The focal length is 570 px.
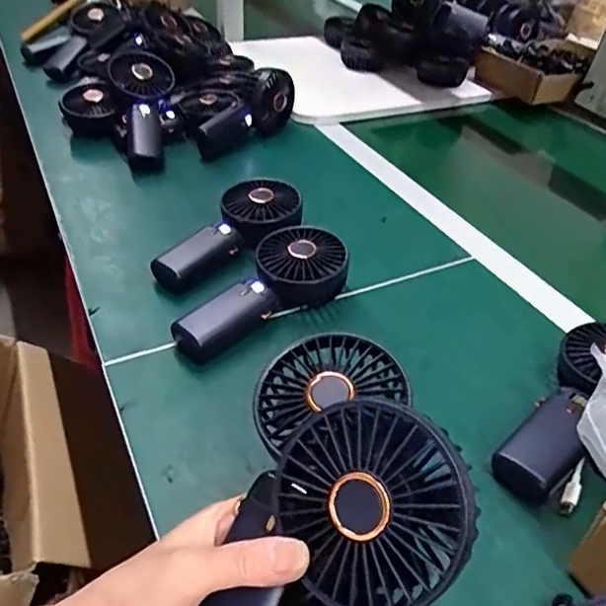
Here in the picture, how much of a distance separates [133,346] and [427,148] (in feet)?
2.498

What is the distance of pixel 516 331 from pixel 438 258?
167mm

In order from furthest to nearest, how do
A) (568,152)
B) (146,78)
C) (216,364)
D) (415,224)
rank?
(568,152), (146,78), (415,224), (216,364)

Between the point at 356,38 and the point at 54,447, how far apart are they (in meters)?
0.985

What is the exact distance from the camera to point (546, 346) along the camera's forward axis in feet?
1.683

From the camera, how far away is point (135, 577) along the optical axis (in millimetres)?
258

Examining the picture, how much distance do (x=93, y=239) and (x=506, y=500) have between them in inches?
20.56

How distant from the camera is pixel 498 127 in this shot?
3.386 ft

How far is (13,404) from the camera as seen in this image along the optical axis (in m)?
1.026

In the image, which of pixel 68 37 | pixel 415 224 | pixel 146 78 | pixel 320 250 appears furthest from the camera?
pixel 68 37

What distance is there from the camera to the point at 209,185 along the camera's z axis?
0.791 m

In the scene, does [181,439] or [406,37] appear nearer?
[181,439]

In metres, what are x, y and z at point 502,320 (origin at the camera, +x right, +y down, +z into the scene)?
(0.188, 0.016, 0.538)

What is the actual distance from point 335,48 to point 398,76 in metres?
0.148

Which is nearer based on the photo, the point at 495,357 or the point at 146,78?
the point at 495,357

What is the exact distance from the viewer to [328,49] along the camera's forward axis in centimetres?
113.2

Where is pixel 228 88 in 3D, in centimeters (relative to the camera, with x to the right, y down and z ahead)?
(-13.1, -37.7, 100.2)

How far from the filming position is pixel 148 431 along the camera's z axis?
0.447 meters

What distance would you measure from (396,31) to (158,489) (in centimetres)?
93.8

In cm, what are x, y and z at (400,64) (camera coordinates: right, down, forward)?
(18.0, -44.2, 105.9)

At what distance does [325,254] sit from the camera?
562 mm

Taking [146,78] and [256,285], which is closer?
[256,285]

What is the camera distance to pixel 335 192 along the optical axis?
74.0cm
